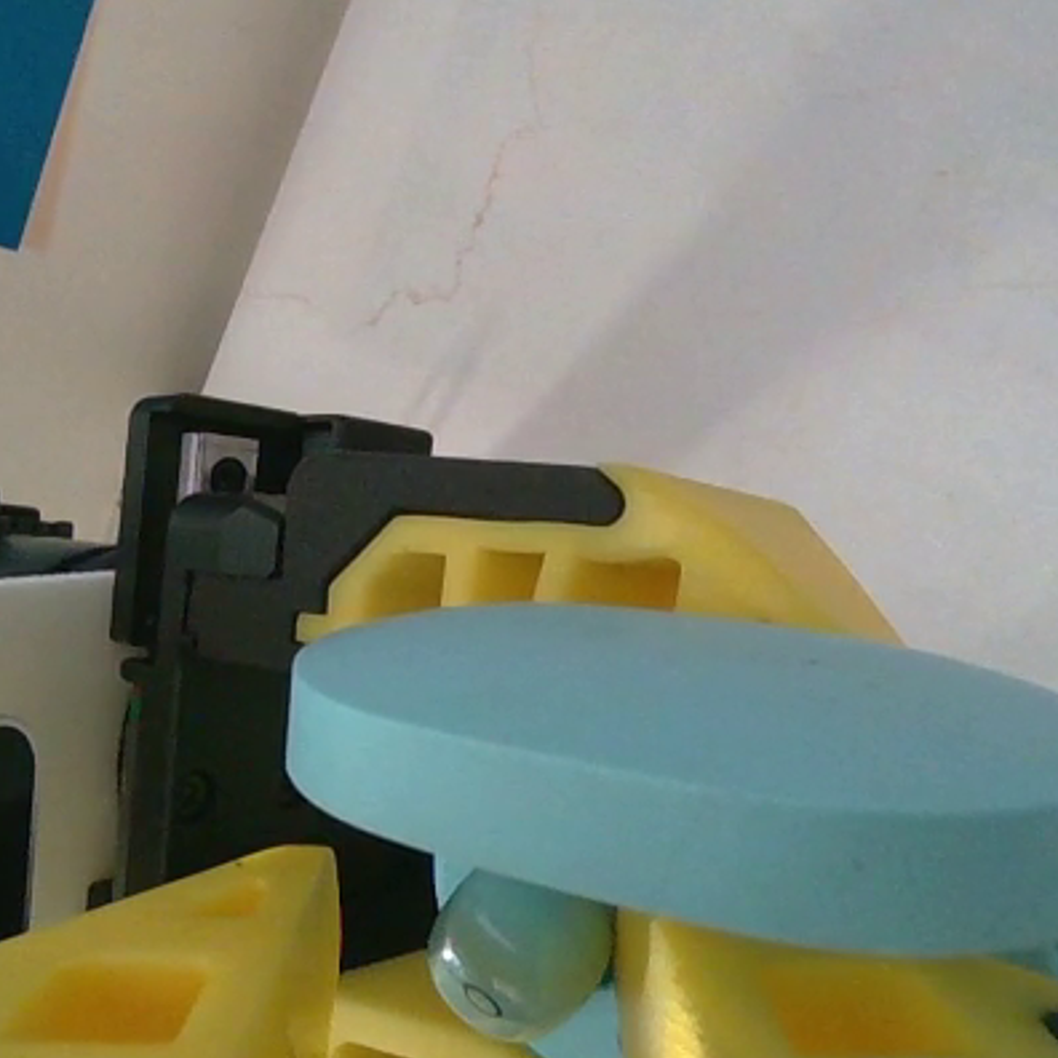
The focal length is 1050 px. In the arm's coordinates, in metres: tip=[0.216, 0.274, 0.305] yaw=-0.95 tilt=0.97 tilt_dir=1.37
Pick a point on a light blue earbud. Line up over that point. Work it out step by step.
Light blue earbud: pixel (516, 949)
Where the gripper would land: (477, 896)
Offset right in the image ≈ 0.006 m
Offset up in the image ≈ -0.003 m
Image right, in the arm's axes = (cos(yaw), sin(yaw)) = (cos(-0.95), sin(-0.95)) = (0.582, -0.813)
Image up, in the arm's axes = (-sin(yaw), cos(yaw)) = (0.813, 0.582)
Move = offset right * image right + offset up * image up = 0.006 * (0.582, -0.813) + (-0.003) * (0.813, 0.582) = (0.001, -0.007) m
Target = tip + move = (0.216, 0.274) + (0.001, -0.007) = (0.217, 0.267) m
Distance to move = sqrt(0.001^2 + (-0.007)^2) = 0.007 m
Lined up already (within 0.02 m)? 0.007 < 0.02, so yes
